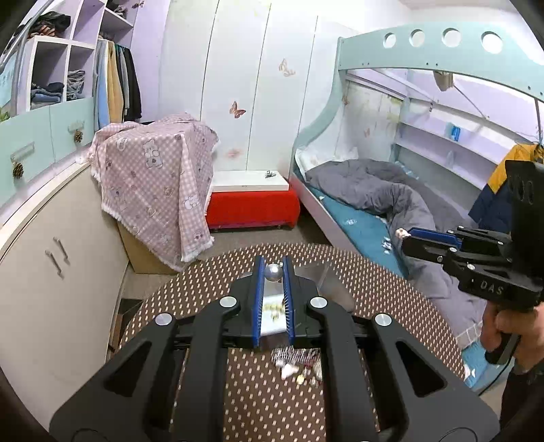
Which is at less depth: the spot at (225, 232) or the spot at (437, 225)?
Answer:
That's the spot at (437, 225).
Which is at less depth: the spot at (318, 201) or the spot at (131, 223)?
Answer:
That's the spot at (131, 223).
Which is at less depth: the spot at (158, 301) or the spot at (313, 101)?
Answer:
That's the spot at (158, 301).
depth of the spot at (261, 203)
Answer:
Close to 1.50 m.
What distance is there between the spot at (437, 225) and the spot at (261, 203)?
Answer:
Roughly 1.21 m in a straight line.
